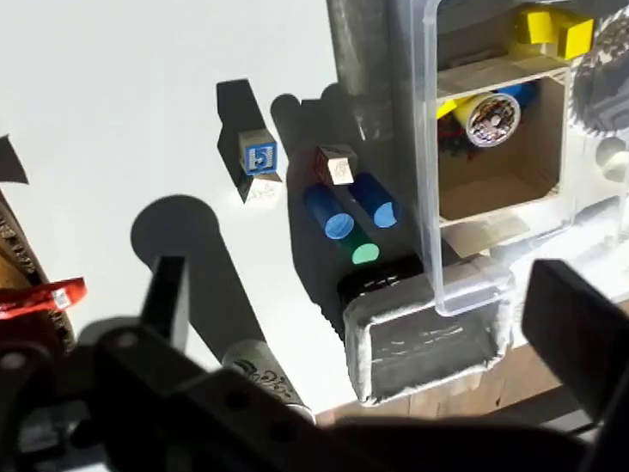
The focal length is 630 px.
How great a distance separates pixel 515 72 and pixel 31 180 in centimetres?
43.3

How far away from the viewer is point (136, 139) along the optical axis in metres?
0.539

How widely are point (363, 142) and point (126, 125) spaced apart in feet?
0.762

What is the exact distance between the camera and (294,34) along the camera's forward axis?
54.0 cm

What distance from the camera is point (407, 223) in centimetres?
69.0

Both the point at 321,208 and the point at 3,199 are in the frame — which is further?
the point at 321,208

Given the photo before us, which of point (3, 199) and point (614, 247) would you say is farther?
point (614, 247)

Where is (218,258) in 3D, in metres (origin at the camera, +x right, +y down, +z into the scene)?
(-0.100, 0.023, 0.646)

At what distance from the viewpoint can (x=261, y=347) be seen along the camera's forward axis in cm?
72.3

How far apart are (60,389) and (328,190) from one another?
0.531 meters

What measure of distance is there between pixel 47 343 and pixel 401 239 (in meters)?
0.386

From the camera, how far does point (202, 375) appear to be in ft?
0.317

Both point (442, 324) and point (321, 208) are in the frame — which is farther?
point (442, 324)

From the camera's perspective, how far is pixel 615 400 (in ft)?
0.325

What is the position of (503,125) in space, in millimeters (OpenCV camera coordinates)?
(167, -100, 587)

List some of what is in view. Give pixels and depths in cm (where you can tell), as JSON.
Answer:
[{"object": "blue-faced cube", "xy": [258, 152], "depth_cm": 55.9}, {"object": "lined basket", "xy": [362, 372], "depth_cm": 69.7}, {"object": "pale cube", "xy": [263, 189], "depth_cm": 58.2}, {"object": "clear plastic bin", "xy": [418, 123]}, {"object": "red-lettered cube", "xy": [336, 164], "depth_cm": 59.4}, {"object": "green cylinder", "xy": [364, 251], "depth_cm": 62.8}]

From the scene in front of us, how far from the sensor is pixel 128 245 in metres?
0.598

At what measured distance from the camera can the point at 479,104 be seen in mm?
571
